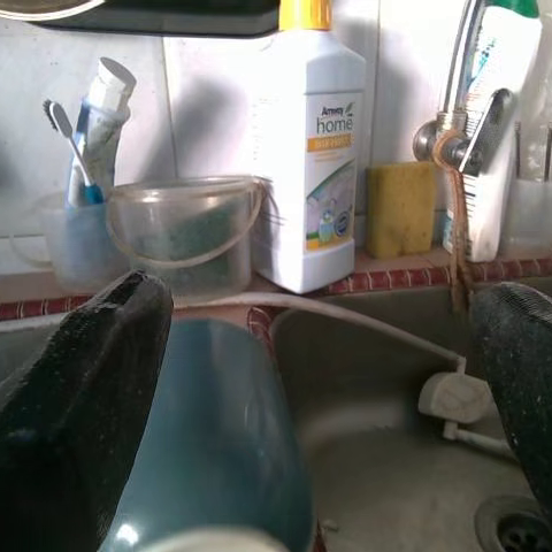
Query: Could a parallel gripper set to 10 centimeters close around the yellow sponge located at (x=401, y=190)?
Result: yes
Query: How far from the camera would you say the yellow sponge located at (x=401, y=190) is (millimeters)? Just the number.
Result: 450
